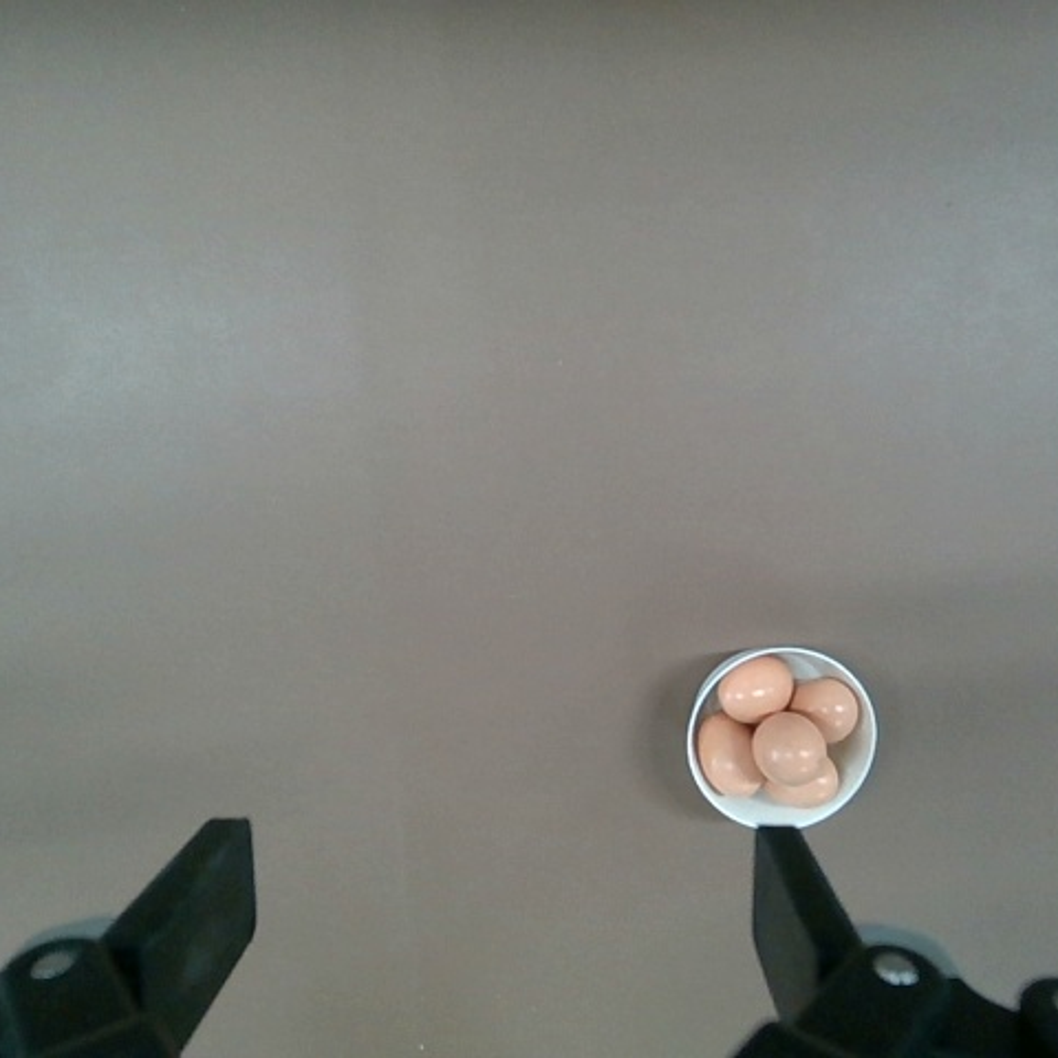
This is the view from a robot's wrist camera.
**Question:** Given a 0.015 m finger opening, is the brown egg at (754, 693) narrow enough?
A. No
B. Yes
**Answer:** A

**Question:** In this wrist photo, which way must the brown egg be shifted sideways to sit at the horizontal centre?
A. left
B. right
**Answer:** A

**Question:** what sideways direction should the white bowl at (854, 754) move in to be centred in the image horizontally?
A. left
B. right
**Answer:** A

